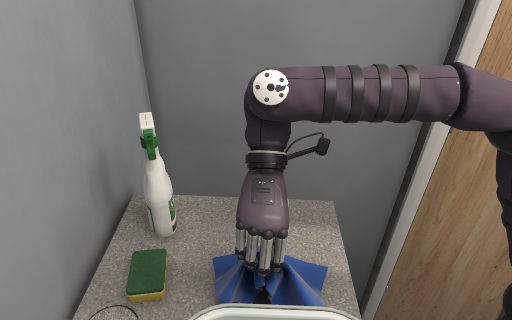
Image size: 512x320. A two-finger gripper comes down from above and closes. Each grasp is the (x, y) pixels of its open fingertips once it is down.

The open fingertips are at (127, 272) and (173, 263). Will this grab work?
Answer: Yes

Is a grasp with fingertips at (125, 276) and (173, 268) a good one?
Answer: Yes

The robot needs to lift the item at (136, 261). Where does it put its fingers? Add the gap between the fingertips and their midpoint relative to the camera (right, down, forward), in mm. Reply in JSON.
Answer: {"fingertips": [[125, 280], [172, 275]], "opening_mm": 86, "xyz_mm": [-201, 223, 644]}

